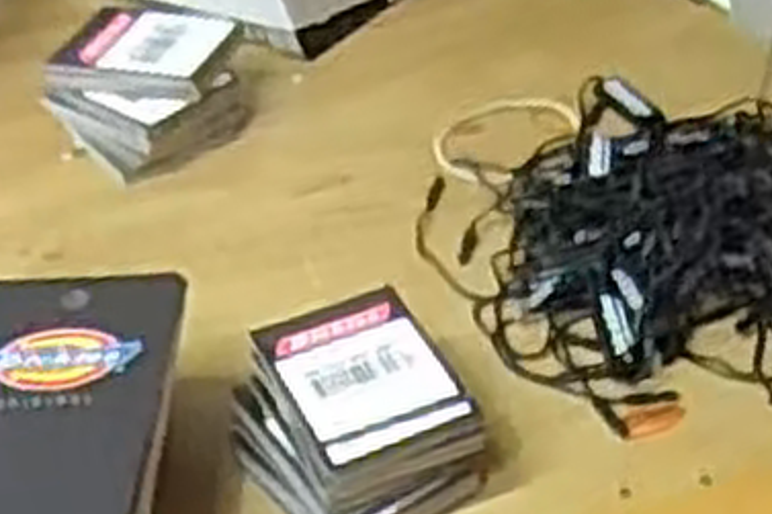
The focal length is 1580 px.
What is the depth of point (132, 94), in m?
0.482
